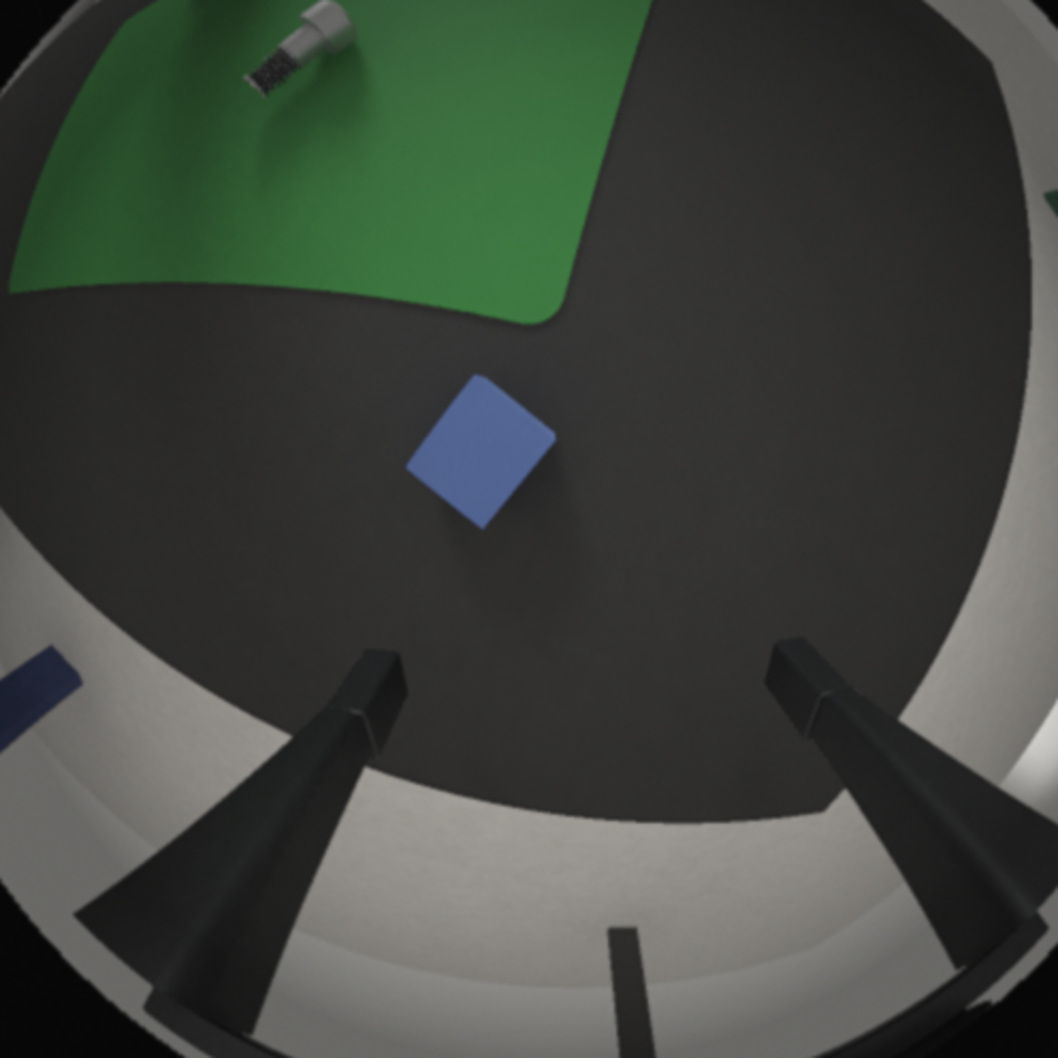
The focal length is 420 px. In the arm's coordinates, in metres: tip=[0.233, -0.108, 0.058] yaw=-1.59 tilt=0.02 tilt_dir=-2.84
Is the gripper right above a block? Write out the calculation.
Block: pixel (481, 451)
Spot straight below the gripper: (584, 622)
Offset right in the image ≈ -0.027 m
Offset up in the image ≈ 0.057 m
Image right, in the arm's axes = (cos(yaw), sin(yaw)) = (cos(-1.59), sin(-1.59)) = (-0.019, -1.000)
Image up, in the arm's axes = (-sin(yaw), cos(yaw)) = (1.000, -0.019)
Move = offset right × image right + offset up × image up = -0.027 × (-0.019, -1.000) + 0.057 × (1.000, -0.019) = (0.058, 0.026) m
Goal = tip + move = (0.233, -0.108) + (0.058, 0.026) = (0.291, -0.082) m
Distance to move = √(0.058² + 0.026²) = 0.064 m
Lined up (within 0.02 m)? 0.064 ≥ 0.02, so no
